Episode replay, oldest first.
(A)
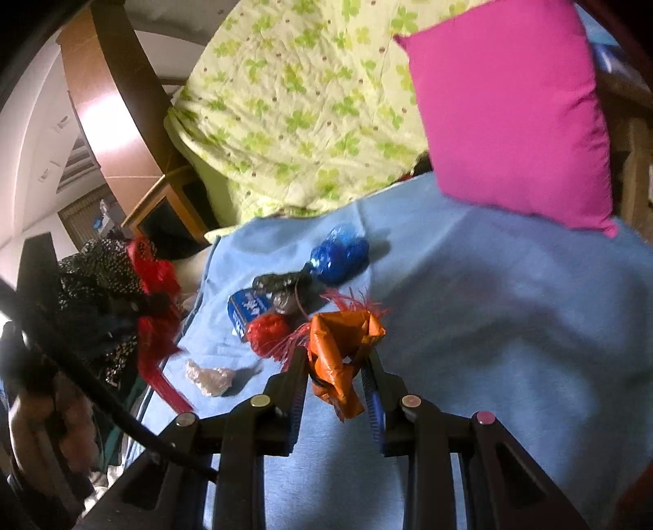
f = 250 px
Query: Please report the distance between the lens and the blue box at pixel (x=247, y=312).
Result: ~37.5 cm
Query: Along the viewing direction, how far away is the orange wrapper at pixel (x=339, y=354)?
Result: ~9.4 cm
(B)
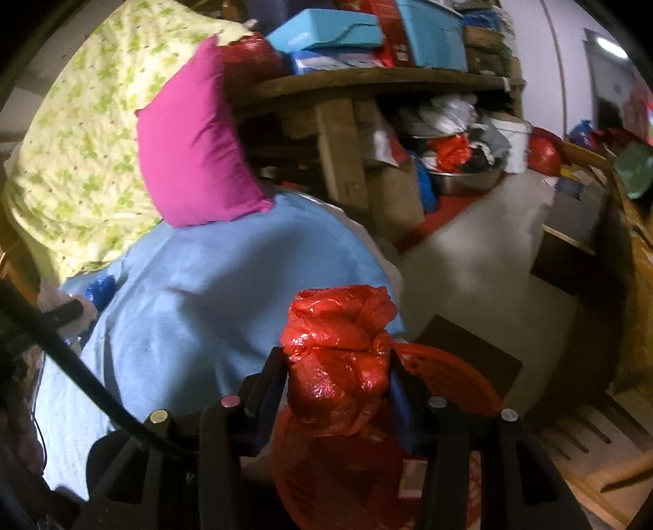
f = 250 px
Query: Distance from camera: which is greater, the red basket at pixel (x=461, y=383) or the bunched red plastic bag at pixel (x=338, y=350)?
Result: the red basket
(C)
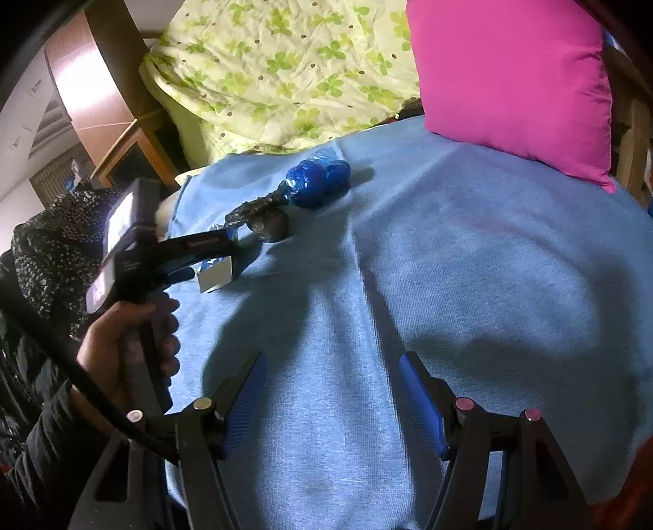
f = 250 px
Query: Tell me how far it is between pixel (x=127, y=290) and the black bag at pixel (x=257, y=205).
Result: ~20.6 cm
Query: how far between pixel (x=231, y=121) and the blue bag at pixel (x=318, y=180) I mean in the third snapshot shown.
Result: ~66.8 cm
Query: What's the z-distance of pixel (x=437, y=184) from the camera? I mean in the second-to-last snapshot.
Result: ~107.3 cm
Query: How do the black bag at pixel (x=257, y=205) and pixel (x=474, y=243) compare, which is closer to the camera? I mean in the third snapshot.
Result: pixel (x=474, y=243)
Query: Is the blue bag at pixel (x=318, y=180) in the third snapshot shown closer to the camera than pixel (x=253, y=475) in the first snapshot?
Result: no
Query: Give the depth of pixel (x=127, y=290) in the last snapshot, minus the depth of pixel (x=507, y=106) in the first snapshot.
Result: -5.6 cm
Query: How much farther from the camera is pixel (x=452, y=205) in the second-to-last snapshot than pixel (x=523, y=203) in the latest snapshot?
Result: 84.2 cm
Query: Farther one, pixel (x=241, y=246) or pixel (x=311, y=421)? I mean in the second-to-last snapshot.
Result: pixel (x=241, y=246)
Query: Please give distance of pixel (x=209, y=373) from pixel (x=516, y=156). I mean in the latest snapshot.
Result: ~49.7 cm
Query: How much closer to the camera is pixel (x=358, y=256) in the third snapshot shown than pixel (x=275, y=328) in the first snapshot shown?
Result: 9.5 cm
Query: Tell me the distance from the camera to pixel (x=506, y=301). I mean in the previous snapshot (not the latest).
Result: ~64.4 cm
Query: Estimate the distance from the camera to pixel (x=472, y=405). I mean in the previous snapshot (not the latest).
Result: ~22.1 cm
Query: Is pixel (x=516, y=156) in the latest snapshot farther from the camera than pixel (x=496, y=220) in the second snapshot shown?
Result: no
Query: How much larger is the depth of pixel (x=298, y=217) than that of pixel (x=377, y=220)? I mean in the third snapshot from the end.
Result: ~24.5 cm
